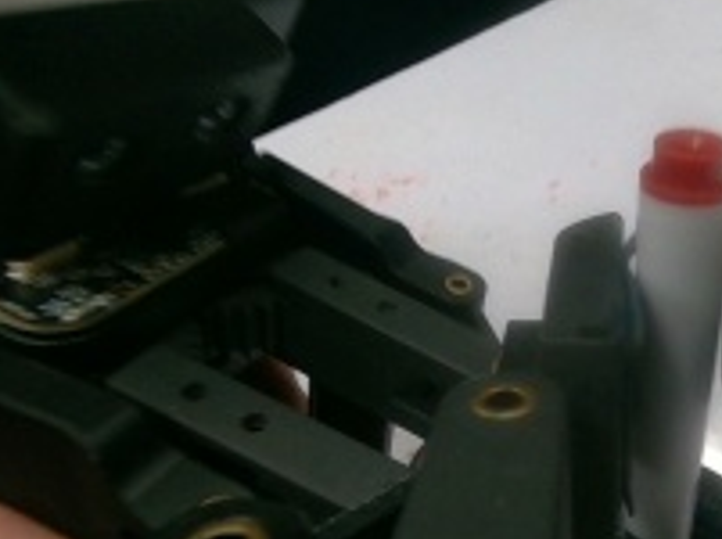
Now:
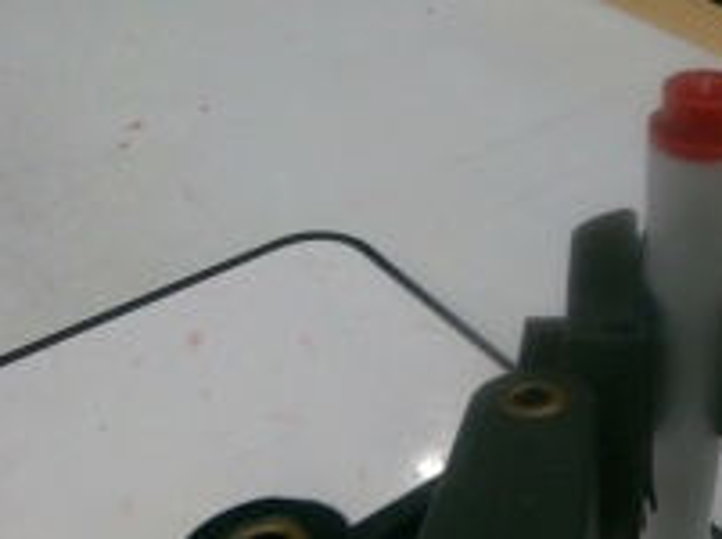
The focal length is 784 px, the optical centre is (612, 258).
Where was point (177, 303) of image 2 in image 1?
hidden
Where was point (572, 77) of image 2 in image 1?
out of view
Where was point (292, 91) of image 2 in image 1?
[648, 138]
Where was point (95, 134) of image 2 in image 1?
[531, 195]
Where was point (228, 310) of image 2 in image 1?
hidden
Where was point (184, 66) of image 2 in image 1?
[564, 134]
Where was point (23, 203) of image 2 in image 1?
[510, 250]
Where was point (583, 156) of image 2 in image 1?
out of view
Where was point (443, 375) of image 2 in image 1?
out of view
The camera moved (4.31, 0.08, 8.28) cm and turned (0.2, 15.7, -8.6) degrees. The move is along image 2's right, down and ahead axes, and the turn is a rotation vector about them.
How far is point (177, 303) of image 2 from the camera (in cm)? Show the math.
Same point in image 1: hidden, so can't triangulate
Estimated depth ≈ 20.4 cm
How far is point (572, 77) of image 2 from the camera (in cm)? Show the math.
Same point in image 1: out of view, so can't triangulate
Estimated depth ≈ 33.8 cm
